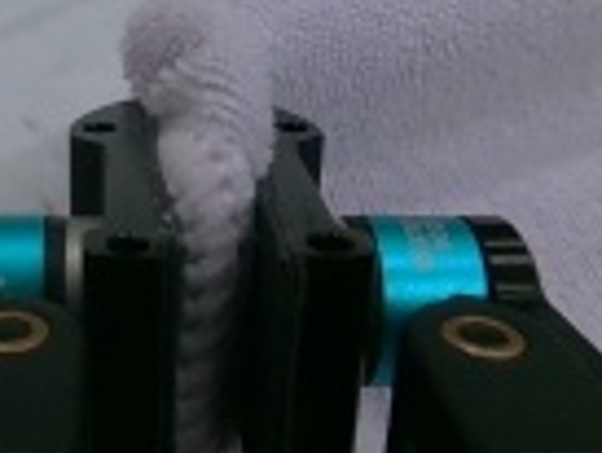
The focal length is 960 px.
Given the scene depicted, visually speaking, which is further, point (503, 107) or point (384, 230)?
point (503, 107)

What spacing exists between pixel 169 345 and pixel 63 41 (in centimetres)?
8.9

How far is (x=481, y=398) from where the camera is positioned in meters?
0.070

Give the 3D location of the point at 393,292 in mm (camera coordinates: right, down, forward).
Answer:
(7, 5, 86)

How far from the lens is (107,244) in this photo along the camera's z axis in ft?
0.263

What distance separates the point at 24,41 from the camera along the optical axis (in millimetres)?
154

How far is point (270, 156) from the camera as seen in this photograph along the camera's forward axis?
9.9cm

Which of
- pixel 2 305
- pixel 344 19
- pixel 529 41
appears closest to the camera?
pixel 2 305

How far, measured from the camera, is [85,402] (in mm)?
65

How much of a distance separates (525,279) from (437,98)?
0.069 metres

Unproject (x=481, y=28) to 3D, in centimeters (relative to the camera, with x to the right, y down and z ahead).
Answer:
(2.7, -3.1, 15.4)

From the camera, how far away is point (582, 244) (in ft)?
0.514

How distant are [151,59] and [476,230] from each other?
4.8 cm

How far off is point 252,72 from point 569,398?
59 millimetres

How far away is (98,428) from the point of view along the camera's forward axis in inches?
3.24

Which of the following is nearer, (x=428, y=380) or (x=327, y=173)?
(x=428, y=380)

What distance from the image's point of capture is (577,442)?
67 mm

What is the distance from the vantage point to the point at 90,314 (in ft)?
0.262

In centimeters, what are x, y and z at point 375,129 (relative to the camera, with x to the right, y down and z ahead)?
(1.1, -1.5, 15.0)

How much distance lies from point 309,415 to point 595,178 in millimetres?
100

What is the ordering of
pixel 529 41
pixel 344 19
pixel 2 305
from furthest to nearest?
pixel 529 41, pixel 344 19, pixel 2 305
